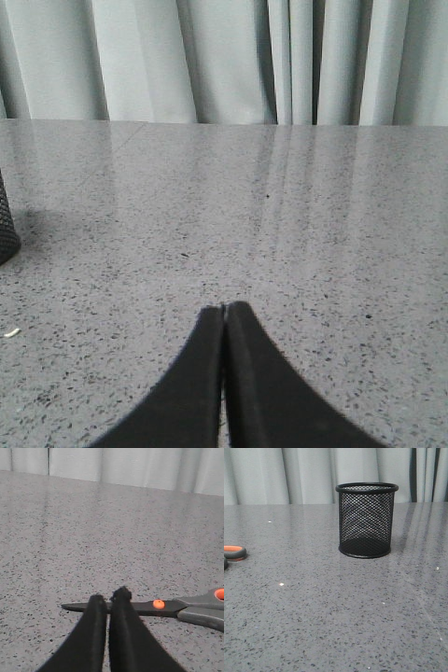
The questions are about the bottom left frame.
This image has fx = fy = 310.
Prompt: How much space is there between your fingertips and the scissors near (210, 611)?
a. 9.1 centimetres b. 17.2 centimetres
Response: b. 17.2 centimetres

